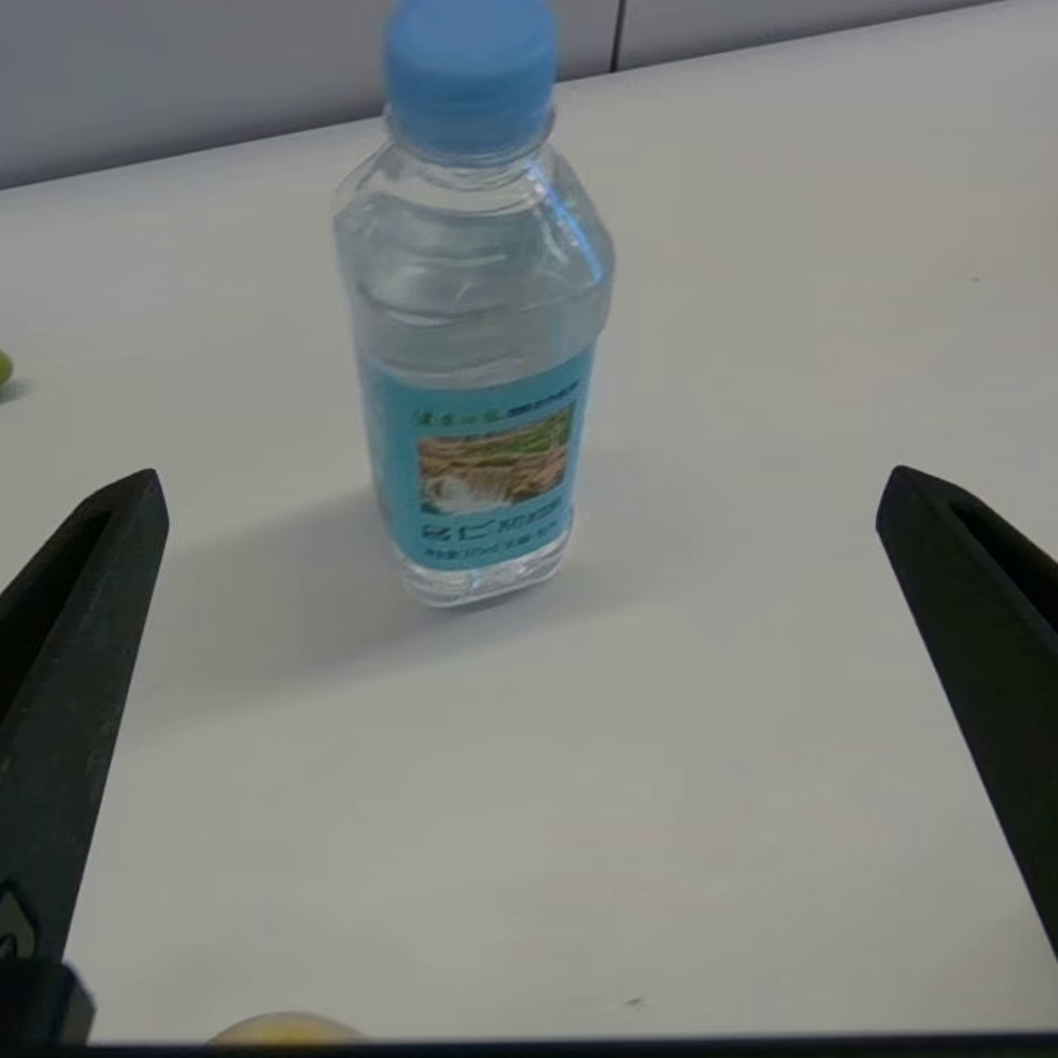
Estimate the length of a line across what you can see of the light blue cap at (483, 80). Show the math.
Physical size ≈ 3.0 cm
Endpoints: (387, 80), (553, 80)
Apparent size = 553 - 387 = 166 px
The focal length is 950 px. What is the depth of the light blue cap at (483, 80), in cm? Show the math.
Distance from the camera = focal length · physical size / apparent size = 950 · 3.0 / 166 = 17.2 cm
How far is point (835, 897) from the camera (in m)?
0.257
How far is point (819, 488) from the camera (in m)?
0.330
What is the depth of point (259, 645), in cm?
29.8
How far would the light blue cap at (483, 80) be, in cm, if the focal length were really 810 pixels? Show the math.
Distance from the camera = focal length · physical size / apparent size = 810 · 3.0 / 166 = 14.6 cm
